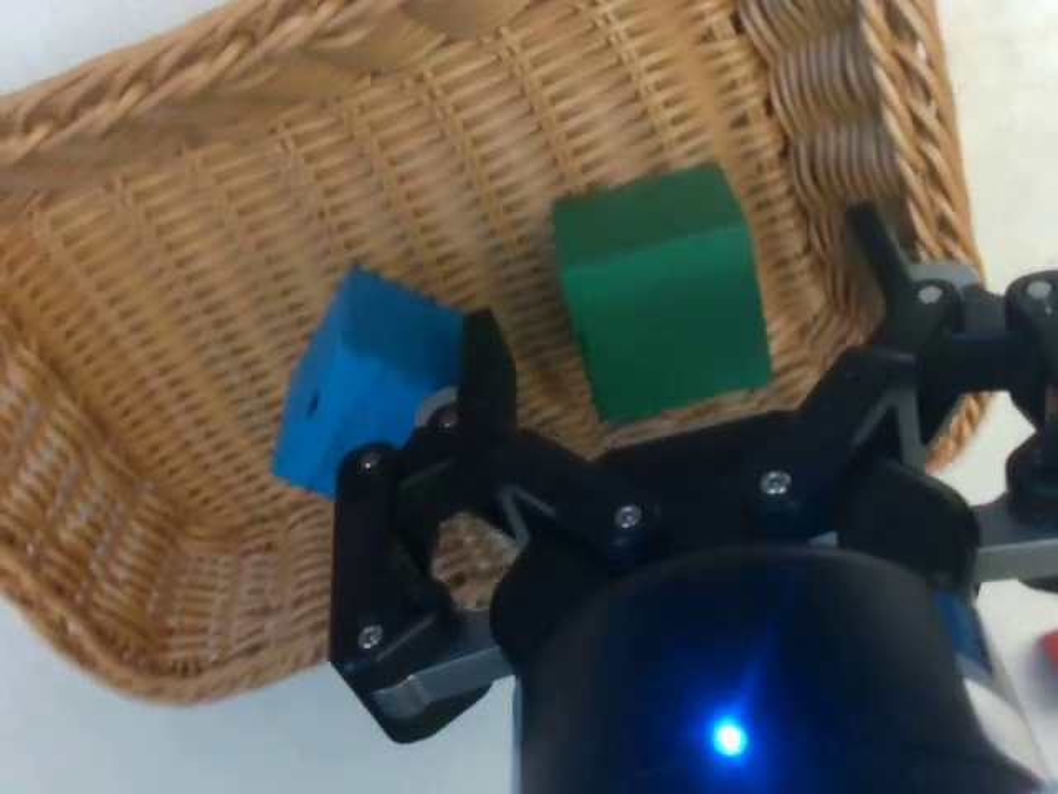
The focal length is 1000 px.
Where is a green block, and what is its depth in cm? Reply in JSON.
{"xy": [662, 290], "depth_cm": 26.0}
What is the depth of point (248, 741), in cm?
44.9
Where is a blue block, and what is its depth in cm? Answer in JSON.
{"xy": [361, 381], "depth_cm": 27.3}
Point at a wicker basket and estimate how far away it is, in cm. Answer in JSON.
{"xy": [151, 217], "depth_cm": 30.4}
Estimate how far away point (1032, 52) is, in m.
0.293
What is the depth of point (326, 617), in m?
0.332
